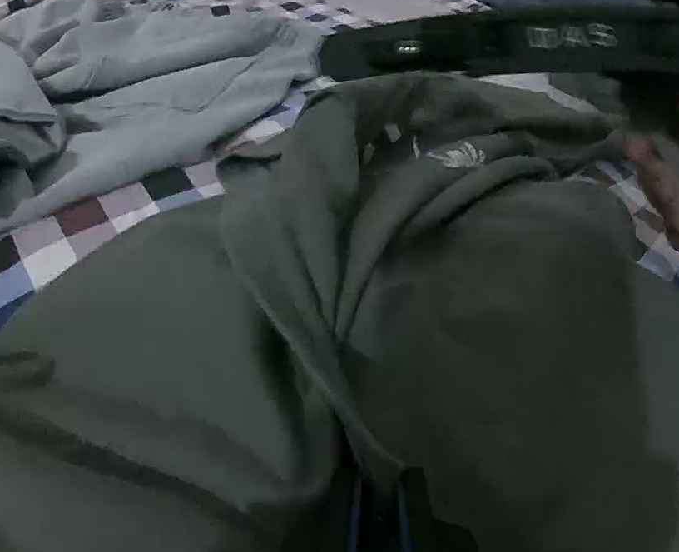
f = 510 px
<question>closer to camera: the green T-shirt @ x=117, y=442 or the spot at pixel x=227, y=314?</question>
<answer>green T-shirt @ x=117, y=442</answer>
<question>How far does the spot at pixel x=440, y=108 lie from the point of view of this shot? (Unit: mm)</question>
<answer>309</answer>
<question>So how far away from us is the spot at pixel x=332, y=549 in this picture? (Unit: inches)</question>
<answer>3.3</answer>
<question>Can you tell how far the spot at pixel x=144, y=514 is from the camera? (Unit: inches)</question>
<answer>4.7</answer>
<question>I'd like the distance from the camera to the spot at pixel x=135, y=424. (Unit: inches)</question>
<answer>5.4</answer>
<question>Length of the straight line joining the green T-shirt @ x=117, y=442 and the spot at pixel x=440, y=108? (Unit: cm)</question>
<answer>26.5</answer>
